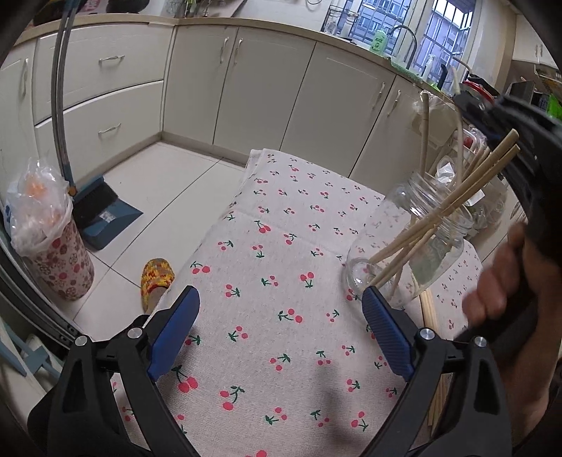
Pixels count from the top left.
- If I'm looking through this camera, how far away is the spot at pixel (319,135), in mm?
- ~950 millimetres.
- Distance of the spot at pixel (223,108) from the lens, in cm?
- ~95.7 centimetres.
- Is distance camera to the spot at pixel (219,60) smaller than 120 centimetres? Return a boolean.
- True
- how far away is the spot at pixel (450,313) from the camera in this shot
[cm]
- ~20.4 centimetres.
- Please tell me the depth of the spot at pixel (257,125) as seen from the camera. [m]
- ~0.986 metres.
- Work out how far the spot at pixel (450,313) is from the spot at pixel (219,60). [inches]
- ~47.7 inches.
